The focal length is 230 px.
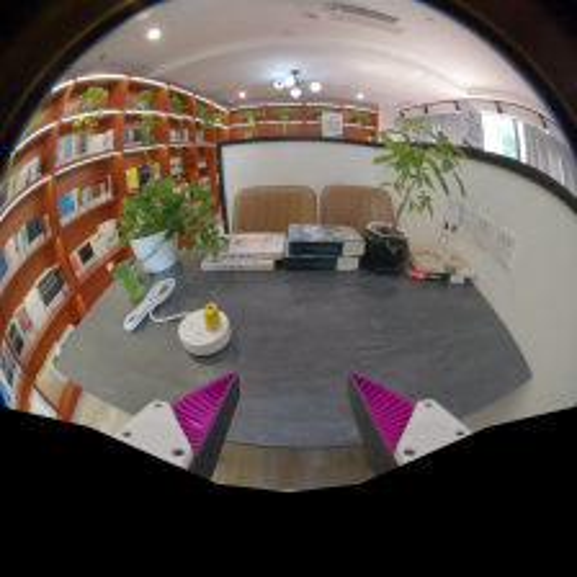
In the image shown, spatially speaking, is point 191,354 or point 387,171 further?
point 387,171

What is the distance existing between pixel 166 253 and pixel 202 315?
13.20 inches

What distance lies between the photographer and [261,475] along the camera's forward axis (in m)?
0.733

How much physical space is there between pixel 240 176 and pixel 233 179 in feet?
0.202

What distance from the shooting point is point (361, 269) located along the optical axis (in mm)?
620

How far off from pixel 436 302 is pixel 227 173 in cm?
154.2

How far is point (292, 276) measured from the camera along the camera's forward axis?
589mm

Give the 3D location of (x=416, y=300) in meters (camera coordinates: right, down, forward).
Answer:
(0.312, 0.030, 0.492)

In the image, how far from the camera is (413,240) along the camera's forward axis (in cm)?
105.7

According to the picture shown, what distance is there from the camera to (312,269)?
0.613 m

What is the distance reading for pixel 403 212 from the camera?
113.0 centimetres

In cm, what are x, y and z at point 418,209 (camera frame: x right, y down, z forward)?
(36.4, -21.9, 52.9)

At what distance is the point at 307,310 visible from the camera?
47.6cm

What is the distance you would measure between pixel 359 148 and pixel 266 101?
11.913ft

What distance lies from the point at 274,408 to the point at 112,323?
1.492ft

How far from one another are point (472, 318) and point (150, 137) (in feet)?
8.902

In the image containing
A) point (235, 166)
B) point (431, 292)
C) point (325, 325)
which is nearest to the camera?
point (325, 325)

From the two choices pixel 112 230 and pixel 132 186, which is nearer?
pixel 112 230

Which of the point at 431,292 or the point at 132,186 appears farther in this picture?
the point at 132,186

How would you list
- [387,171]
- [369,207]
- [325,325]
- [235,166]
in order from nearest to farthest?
1. [325,325]
2. [369,207]
3. [387,171]
4. [235,166]

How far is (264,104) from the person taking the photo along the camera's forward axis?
3.424 m

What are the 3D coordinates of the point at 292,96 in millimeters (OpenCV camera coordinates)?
(66, -3760, 3200)

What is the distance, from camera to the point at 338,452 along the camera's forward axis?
0.831 m
